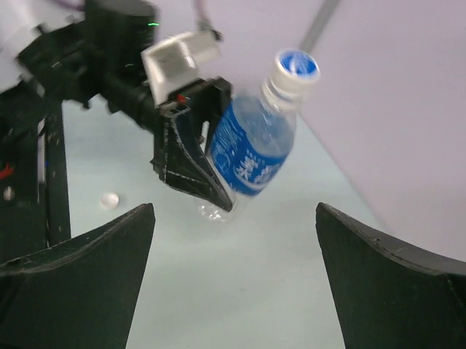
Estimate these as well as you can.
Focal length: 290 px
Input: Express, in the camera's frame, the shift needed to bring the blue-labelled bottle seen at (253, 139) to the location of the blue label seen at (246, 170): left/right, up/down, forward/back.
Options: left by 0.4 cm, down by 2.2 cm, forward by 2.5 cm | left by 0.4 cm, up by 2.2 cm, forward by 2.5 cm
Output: left by 0.4 cm, down by 2.2 cm, forward by 2.5 cm
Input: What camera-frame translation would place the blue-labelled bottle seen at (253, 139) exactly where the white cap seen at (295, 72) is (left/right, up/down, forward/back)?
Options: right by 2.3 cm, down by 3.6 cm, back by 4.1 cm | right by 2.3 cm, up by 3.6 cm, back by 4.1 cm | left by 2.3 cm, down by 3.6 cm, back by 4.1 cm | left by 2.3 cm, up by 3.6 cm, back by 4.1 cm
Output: right by 2.3 cm, up by 3.6 cm, back by 4.1 cm
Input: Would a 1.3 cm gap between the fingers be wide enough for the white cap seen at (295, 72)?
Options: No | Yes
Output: No
